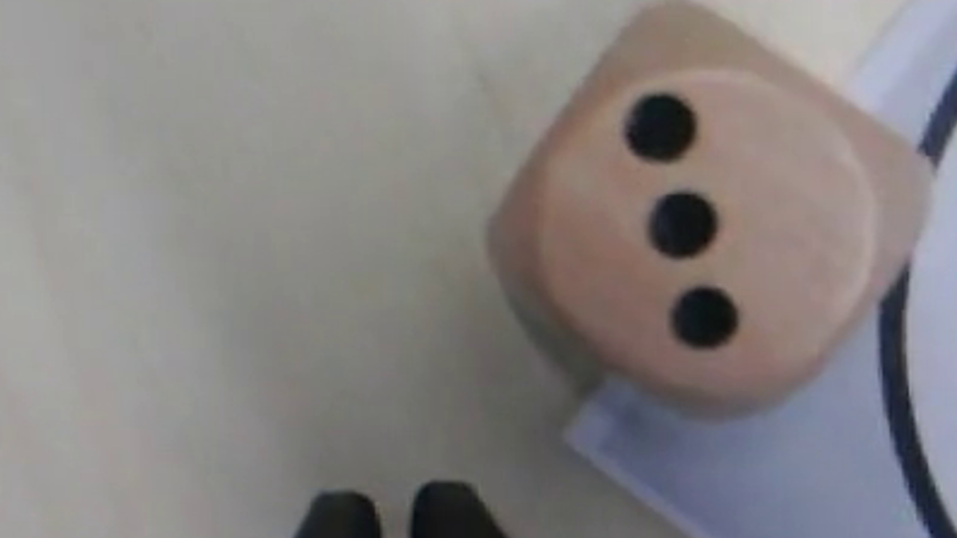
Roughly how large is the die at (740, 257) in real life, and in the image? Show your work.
Physical span ≈ 2.9 cm
Edge pixels: (549, 127), (847, 330)
Span in pixels = √((847 − 549)² + (330 − 127)²) = 361 px
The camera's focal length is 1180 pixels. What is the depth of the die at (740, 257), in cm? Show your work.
Distance from the camera = focal length × physical span ÷ span in pixels = 1180 × 2.9 ÷ 361 = 9.5 cm
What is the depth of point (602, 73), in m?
0.100
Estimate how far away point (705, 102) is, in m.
0.096
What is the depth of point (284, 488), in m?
0.142
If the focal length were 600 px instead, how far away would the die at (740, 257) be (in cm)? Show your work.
Distance from the camera = focal length × physical span ÷ span in pixels = 600 × 2.9 ÷ 361 = 4.8 cm
